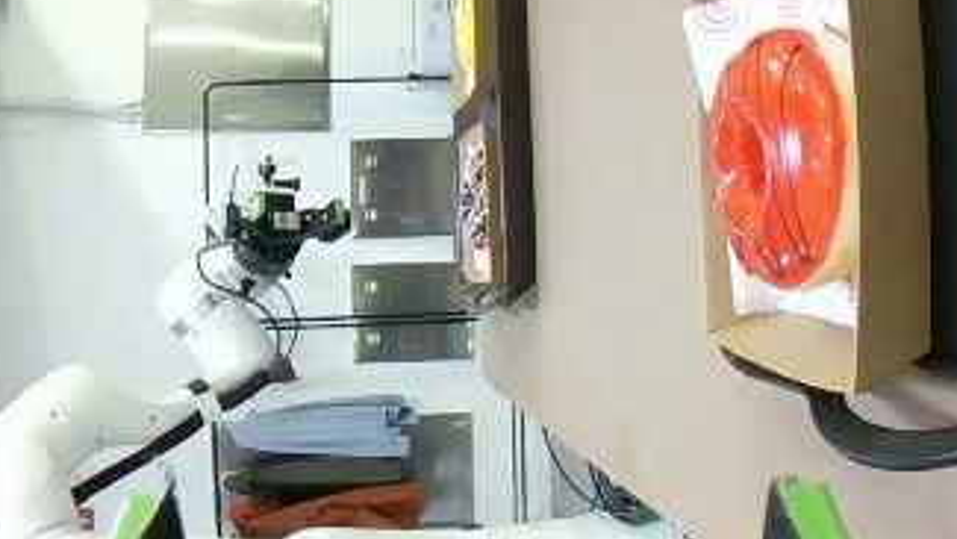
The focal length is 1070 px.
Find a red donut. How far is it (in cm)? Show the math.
Pixel: (784, 107)
Endpoints: (783, 30), (783, 287)
Apparent size = 287 - 30 = 257 px
Real size ≈ 8.6 cm
Distance from the camera = focal length * real size / apparent size = 1070 * 8.6 / 257 = 35.8 cm
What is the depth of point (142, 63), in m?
4.221
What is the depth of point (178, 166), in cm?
421.6
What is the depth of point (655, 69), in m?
0.582
